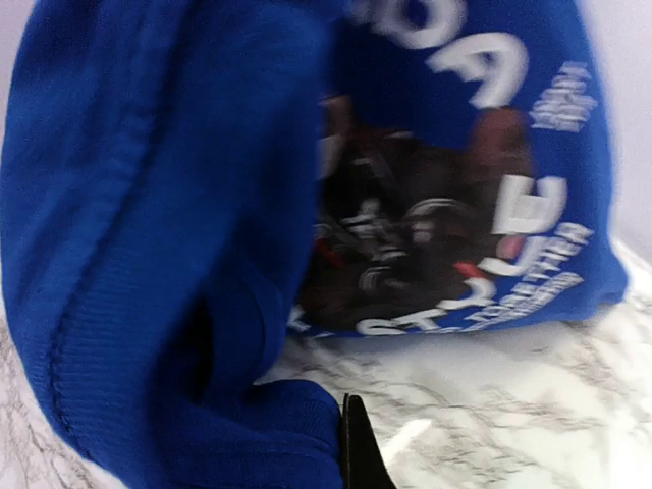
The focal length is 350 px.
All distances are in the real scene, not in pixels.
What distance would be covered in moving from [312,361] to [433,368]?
0.311ft

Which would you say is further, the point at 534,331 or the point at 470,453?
the point at 534,331

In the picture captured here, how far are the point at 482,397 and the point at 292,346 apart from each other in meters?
0.154

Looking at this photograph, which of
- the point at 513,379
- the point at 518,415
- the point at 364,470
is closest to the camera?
the point at 364,470

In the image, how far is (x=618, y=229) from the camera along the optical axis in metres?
0.360

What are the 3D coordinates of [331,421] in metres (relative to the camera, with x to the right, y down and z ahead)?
(0.003, 0.045, 0.081)

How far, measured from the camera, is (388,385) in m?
0.243

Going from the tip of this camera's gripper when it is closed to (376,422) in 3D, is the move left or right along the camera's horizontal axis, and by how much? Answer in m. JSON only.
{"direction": "right", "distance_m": 0.040}

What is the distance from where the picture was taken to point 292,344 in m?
0.266

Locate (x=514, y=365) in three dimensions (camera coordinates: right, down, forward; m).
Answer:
(0.165, 0.103, 0.250)

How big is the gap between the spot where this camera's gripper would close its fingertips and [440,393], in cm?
18.0

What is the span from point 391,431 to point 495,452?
3.23 inches

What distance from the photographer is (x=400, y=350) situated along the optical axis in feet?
0.863

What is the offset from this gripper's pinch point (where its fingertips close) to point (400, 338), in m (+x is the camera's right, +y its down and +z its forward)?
(0.066, 0.026, 0.177)

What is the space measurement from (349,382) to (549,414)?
16.9cm

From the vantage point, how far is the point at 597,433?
0.197 metres

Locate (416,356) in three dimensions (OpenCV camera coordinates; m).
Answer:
(0.077, 0.089, 0.259)

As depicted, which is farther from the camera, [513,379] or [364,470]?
[513,379]

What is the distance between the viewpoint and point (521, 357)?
25.4 centimetres

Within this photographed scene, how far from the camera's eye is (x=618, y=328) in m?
0.265

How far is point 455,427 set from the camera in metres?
0.217

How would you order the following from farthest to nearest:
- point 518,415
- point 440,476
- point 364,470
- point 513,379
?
1. point 513,379
2. point 518,415
3. point 440,476
4. point 364,470

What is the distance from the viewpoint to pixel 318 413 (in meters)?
0.085

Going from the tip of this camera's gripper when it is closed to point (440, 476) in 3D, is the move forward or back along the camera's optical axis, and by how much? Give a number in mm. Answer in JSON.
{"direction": "forward", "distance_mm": 99}

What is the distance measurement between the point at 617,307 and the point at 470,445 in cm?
24.6

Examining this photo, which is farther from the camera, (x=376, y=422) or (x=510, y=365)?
(x=510, y=365)

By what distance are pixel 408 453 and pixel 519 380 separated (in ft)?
0.371
